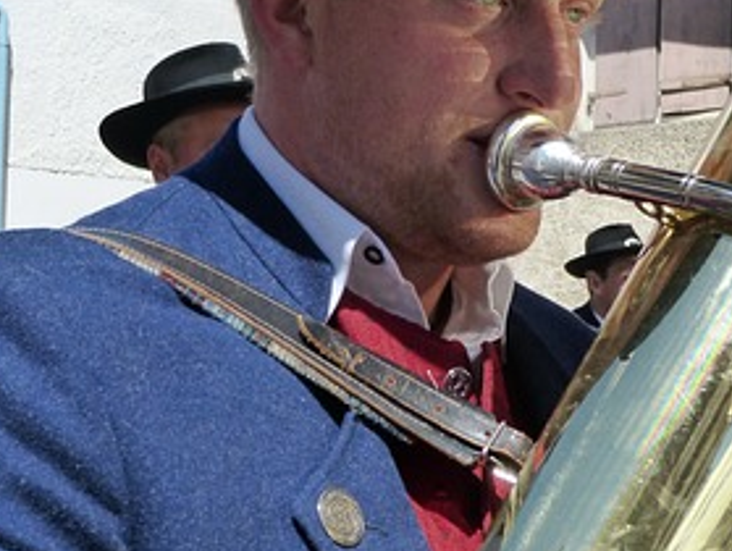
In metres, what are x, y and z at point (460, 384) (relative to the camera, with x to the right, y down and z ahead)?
(0.09, 0.10, 1.96)

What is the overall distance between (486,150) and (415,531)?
33cm

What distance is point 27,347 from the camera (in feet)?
5.43

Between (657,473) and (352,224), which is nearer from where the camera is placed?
(657,473)

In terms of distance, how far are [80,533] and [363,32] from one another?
0.55m

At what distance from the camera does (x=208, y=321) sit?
1765 mm

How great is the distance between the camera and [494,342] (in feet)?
6.73

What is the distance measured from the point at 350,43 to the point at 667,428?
519 mm

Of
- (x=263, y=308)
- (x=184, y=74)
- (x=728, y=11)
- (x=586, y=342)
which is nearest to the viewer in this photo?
(x=263, y=308)

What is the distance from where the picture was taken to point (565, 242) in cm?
1140

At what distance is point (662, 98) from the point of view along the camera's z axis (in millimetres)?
11110

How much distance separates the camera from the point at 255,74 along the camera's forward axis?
2.04 meters

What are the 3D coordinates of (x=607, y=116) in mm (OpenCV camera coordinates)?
(1320, -868, 11331)

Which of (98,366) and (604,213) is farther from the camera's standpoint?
(604,213)

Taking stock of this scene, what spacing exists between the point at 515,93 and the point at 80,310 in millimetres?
422

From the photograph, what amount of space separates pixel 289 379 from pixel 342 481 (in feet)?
0.38

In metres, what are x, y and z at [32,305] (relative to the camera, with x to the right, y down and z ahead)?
(-0.27, 0.02, 1.68)

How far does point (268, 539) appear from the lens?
5.37 ft

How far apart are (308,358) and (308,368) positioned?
0.01 metres

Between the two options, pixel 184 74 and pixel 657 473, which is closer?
pixel 657 473

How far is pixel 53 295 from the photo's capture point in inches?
66.7

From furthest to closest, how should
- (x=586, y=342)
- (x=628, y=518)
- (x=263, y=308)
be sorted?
(x=586, y=342) → (x=263, y=308) → (x=628, y=518)

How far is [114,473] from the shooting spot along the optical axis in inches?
63.3
